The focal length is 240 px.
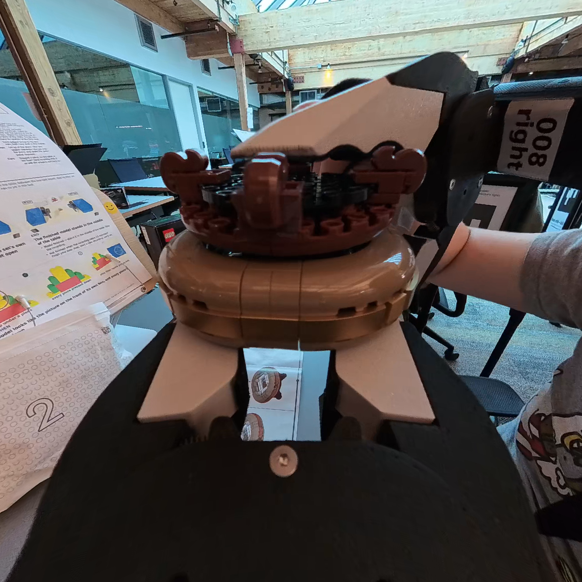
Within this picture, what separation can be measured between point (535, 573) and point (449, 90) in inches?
6.24

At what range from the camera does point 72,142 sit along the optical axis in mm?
2476

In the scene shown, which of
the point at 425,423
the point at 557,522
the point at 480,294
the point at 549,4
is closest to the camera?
the point at 425,423

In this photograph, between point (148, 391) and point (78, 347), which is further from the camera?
point (78, 347)

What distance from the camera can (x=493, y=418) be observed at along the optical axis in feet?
2.298

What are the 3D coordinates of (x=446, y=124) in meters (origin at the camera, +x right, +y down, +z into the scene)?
(0.077, -0.082, 0.121)

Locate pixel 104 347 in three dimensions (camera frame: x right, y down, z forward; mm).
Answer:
(-303, 91, 397)

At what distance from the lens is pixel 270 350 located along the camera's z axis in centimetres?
54.9

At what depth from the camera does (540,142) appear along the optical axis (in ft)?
0.425

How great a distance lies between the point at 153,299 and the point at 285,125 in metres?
0.796

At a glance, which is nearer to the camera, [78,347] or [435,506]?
[435,506]

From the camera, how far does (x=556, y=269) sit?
11.07 inches

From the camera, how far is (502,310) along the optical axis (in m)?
1.822

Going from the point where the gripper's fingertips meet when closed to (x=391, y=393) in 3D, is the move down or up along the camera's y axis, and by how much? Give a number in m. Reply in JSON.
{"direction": "down", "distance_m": 0.043}

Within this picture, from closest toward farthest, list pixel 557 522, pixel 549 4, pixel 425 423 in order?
pixel 425 423
pixel 557 522
pixel 549 4

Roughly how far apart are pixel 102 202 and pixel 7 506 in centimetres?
49.0

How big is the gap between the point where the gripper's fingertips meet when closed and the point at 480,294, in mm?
349

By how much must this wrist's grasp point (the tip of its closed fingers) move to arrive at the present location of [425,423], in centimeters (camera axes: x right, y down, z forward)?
(3.4, 4.7, -9.2)

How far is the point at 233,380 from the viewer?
0.071 metres

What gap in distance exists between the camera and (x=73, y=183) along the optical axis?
0.451m

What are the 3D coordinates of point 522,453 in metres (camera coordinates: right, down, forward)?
(0.288, 0.202, 0.304)

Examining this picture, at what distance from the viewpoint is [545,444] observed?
0.279m

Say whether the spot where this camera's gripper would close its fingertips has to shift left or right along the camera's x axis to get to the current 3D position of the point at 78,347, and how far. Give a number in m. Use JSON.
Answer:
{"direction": "left", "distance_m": 0.325}

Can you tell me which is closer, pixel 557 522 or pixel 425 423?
pixel 425 423

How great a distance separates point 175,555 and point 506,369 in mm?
1876

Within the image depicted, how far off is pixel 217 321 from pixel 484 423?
0.243 ft

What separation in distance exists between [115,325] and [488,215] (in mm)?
975
